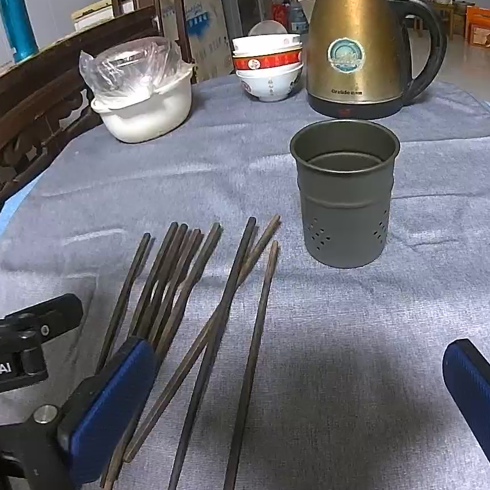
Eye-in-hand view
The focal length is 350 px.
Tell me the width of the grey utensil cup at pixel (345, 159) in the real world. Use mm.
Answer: 69 mm
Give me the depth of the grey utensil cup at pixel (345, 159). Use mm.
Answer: 290 mm
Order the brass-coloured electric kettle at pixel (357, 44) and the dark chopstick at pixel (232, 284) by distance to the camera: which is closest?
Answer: the dark chopstick
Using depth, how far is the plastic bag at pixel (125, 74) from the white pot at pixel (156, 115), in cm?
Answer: 8.5 cm
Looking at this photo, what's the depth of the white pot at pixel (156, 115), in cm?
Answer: 48.9 cm
